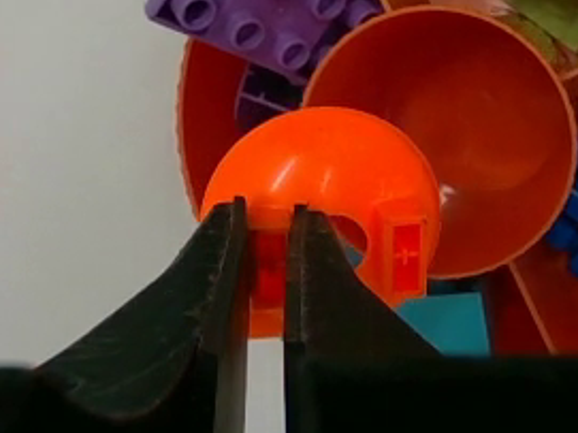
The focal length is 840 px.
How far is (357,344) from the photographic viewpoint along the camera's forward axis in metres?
0.085

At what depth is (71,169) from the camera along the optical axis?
355 millimetres

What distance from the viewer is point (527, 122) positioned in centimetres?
20.2

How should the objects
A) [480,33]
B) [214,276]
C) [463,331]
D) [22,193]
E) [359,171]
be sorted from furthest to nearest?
[22,193], [463,331], [480,33], [359,171], [214,276]

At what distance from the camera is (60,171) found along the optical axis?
0.356 m

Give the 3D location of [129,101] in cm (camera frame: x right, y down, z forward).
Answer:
(-6.5, -4.7, 33.8)

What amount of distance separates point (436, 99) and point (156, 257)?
0.168 meters

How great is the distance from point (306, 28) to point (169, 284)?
0.407ft

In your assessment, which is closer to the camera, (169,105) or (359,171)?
(359,171)

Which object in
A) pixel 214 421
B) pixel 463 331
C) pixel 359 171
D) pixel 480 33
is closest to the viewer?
pixel 214 421

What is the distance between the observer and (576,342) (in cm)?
22.3

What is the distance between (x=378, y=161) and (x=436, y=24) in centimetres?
5.3

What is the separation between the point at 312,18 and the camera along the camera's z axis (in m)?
0.212

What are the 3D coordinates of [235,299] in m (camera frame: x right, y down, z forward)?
(-0.007, 0.010, 0.105)

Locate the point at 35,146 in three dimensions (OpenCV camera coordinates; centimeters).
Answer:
(-10.8, -3.1, 35.8)

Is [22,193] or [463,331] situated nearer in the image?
[463,331]

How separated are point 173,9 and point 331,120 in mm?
64

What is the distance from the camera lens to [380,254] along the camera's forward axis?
0.488 ft

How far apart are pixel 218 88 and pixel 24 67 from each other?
145 millimetres

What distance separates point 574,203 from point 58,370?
187 millimetres

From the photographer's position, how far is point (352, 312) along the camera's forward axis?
0.094 m

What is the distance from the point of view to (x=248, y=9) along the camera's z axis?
0.202 m
